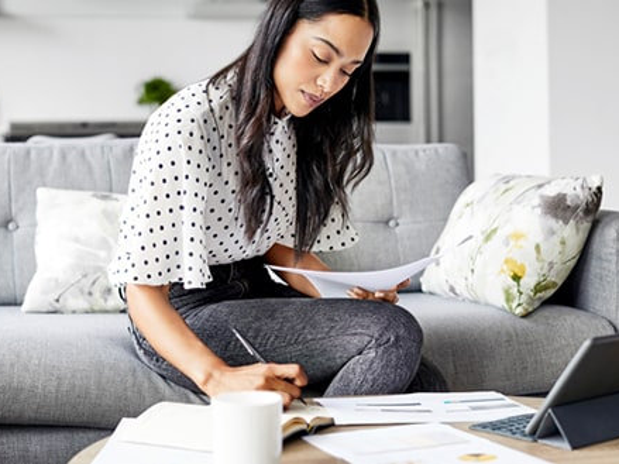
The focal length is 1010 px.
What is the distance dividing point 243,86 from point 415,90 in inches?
194

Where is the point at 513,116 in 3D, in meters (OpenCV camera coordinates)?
(0.95, -0.54, 4.68)

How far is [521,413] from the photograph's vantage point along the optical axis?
4.36 ft

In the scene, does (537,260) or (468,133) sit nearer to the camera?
(537,260)

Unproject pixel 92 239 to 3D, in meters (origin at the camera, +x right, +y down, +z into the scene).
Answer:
(-0.53, 0.02, 2.49)

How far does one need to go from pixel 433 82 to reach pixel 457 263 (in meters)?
4.22

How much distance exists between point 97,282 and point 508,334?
0.97m

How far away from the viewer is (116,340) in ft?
6.85

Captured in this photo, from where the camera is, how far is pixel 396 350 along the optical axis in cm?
170

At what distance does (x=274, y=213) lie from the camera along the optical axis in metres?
1.91

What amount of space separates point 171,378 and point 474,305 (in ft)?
2.76

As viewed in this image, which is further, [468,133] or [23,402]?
[468,133]

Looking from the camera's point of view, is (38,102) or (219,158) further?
(38,102)

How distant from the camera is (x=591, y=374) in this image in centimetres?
117

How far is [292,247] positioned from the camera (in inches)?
80.3

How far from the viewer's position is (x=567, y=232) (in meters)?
2.35

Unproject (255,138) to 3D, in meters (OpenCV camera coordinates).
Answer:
(-0.09, -0.16, 1.74)

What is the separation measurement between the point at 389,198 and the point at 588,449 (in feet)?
5.58

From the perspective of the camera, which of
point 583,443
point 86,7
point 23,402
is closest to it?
point 583,443

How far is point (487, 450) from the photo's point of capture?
1.13m

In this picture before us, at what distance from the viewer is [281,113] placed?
186 cm

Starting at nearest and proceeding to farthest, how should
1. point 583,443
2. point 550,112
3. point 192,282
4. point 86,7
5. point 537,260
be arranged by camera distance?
1. point 583,443
2. point 192,282
3. point 537,260
4. point 550,112
5. point 86,7

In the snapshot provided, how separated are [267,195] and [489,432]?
0.77 meters
